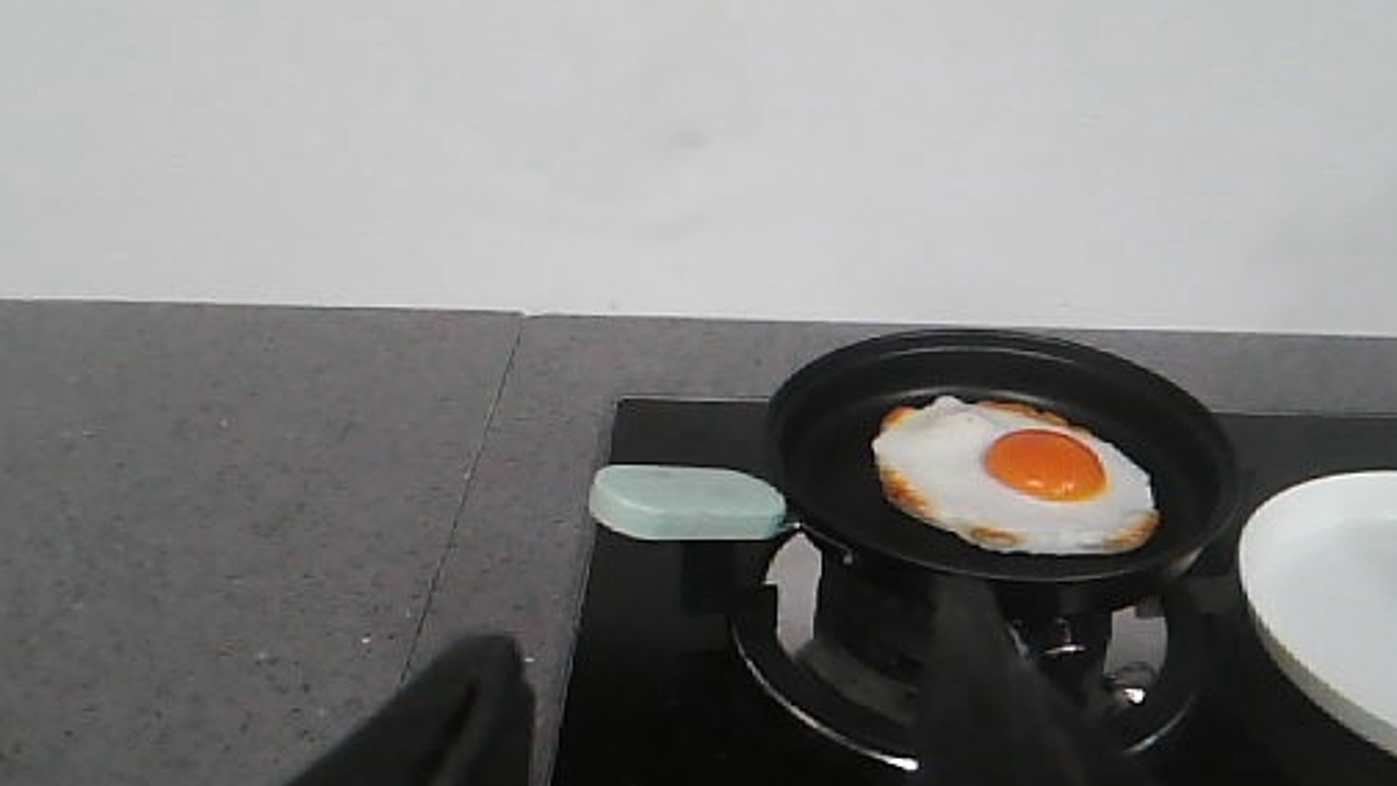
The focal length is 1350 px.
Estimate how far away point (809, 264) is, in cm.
74.5
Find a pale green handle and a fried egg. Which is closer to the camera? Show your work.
Pale green handle: pixel (632, 499), depth ≈ 39.2 cm
Fried egg: pixel (1008, 477), depth ≈ 47.7 cm
Depths: 39.2 < 47.7
Closer to the camera: pale green handle
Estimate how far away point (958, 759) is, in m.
0.115
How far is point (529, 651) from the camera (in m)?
0.513
